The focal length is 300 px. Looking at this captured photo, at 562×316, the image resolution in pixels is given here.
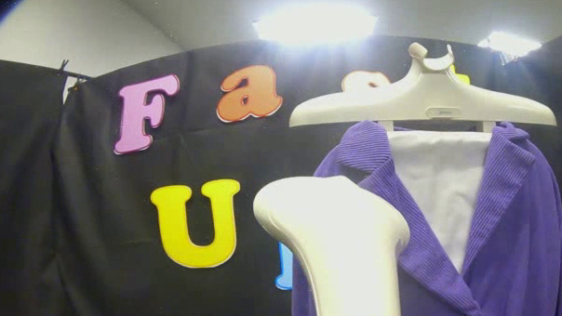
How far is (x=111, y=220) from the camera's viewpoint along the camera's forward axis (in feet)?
3.15

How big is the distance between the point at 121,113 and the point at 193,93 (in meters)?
0.31

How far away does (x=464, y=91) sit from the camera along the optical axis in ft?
1.17

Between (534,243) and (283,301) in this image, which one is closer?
(534,243)

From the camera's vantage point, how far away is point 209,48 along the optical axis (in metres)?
1.12

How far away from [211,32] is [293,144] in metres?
2.60

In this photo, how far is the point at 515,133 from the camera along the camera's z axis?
1.002 feet

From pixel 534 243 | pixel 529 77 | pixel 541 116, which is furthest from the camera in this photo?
pixel 529 77

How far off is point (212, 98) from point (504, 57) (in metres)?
1.15

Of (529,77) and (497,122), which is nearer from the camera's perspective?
(497,122)

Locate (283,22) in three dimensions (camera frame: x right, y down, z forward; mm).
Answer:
(-84, -1570, 2804)

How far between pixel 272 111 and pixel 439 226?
794mm

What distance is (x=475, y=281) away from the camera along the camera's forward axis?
0.27 meters

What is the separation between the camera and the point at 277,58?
3.545ft

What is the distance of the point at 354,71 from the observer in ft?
3.41

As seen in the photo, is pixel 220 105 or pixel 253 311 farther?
pixel 220 105

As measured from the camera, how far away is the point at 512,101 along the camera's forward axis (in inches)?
13.56

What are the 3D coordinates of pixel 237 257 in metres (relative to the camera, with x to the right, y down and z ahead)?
(-0.146, 0.342, 0.895)

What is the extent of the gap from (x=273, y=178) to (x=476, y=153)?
694mm

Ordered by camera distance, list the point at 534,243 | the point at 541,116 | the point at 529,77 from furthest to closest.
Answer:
1. the point at 529,77
2. the point at 541,116
3. the point at 534,243

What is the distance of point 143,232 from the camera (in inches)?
37.13

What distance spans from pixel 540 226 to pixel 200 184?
91.8 centimetres

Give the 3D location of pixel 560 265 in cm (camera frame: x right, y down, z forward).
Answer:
(36.4, 14.4, 25.1)
